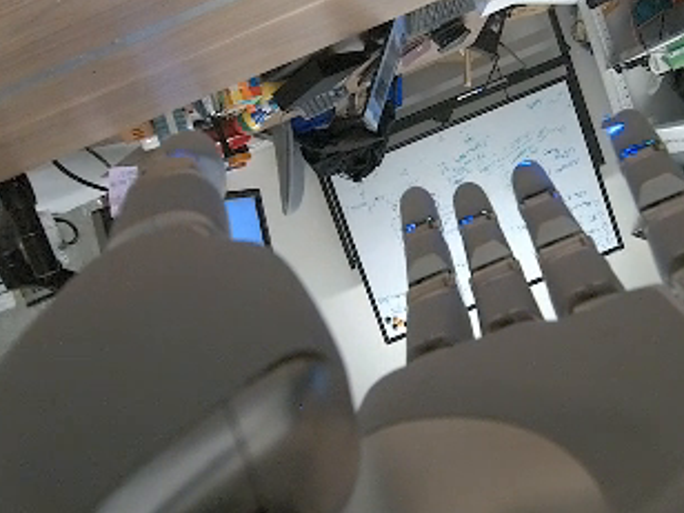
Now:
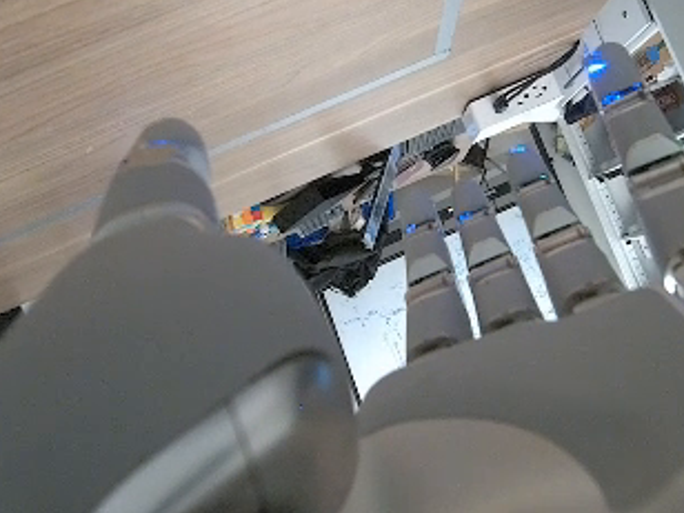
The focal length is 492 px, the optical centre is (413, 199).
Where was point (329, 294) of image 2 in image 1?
[336, 179]
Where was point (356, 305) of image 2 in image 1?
[363, 191]
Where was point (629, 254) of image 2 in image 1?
hidden
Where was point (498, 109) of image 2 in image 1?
out of view
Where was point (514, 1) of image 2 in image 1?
out of view
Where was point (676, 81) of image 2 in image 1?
out of view
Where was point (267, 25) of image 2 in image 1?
out of view
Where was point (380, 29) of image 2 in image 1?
out of view
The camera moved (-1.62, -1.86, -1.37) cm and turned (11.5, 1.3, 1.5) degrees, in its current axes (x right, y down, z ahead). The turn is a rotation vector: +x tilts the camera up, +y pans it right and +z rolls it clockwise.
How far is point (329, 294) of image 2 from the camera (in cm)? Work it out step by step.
In image 1: (336, 179)
Lens distortion: small, but non-square pixels can throw off triangulation
Estimated depth ≈ 223.4 cm
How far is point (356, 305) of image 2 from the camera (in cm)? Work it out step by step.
In image 1: (363, 191)
Lens distortion: small, but non-square pixels can throw off triangulation
Estimated depth ≈ 221.7 cm
